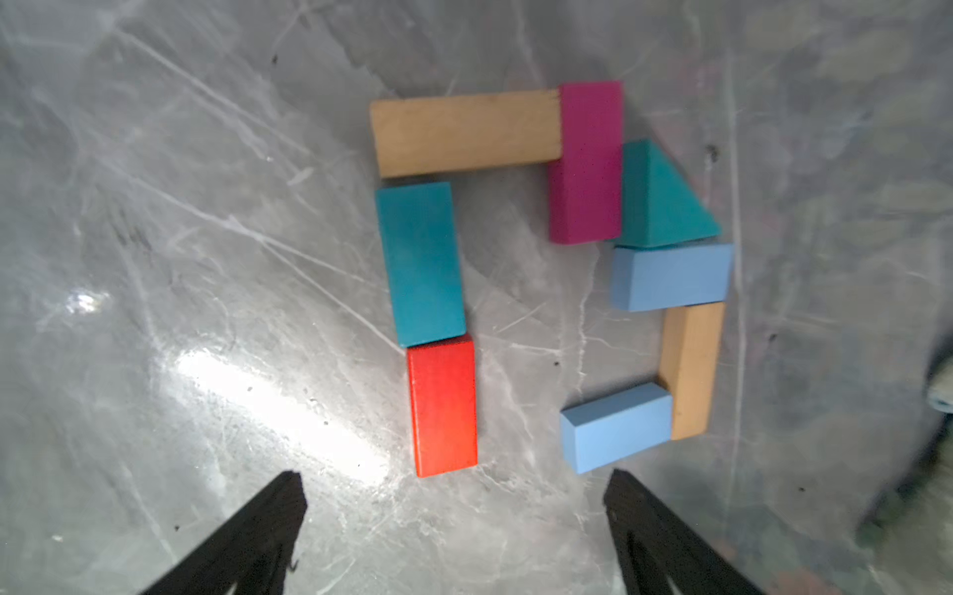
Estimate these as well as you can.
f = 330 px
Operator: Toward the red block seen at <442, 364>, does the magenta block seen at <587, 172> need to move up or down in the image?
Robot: down
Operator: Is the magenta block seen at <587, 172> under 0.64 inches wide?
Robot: No
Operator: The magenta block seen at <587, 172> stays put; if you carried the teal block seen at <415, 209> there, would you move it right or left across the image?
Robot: right
